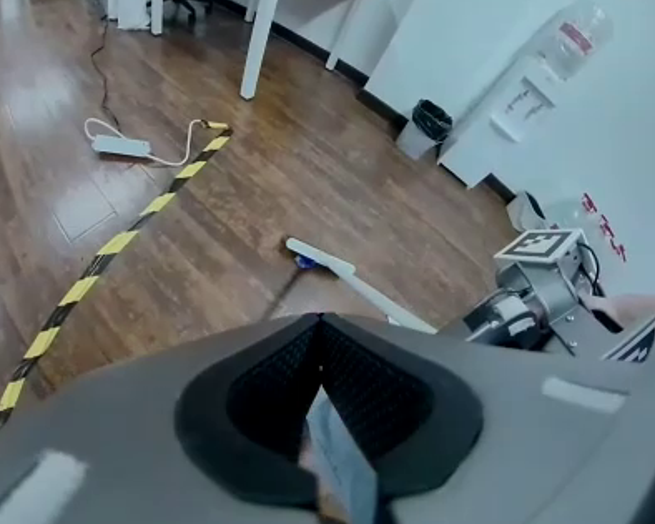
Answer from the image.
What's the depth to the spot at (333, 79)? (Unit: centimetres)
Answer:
146.8 cm
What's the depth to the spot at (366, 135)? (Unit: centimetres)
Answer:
130.2 cm
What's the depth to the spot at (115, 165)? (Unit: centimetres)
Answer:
65.9 cm
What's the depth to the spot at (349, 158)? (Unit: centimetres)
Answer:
115.5 cm
